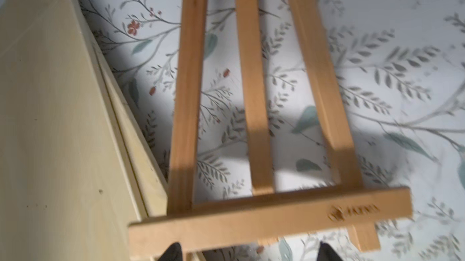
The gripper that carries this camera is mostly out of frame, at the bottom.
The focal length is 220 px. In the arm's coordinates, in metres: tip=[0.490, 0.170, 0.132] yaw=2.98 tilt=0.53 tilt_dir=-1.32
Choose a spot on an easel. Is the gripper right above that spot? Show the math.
Easel: at (269, 215)
Spot straight below the gripper: (272, 213)
Error right in the image ≈ -0.002 m
Error up in the image ≈ 0.000 m
Image right, in the arm's axes = (cos(yaw), sin(yaw)) = (cos(2.98), sin(2.98)) = (-0.987, 0.161)
Image up, in the arm's axes = (-sin(yaw), cos(yaw)) = (-0.161, -0.987)
Move = error right × image right + error up × image up = -0.002 × (-0.987, 0.161) + 0.000 × (-0.161, -0.987) = (0.002, 0.000) m
Goal = tip + move = (0.490, 0.170) + (0.002, 0.000) = (0.492, 0.170) m
Length of the move = √(0.002² + 0.000²) = 0.002 m
Lined up (within 0.02 m)? 0.002 < 0.02, so yes
